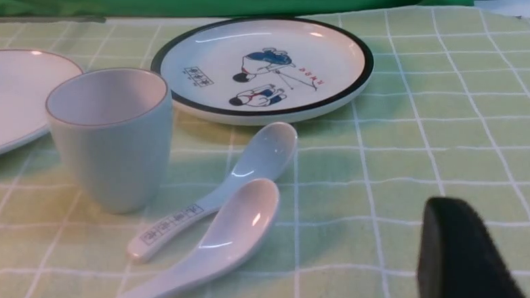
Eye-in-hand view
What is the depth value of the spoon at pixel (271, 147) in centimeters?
About 41.8 centimetres.
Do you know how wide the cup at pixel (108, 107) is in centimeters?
About 6.5 centimetres.
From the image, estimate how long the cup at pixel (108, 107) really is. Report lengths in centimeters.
About 9.3 centimetres.
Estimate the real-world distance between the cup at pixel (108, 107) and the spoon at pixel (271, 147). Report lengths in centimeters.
About 11.1 centimetres.
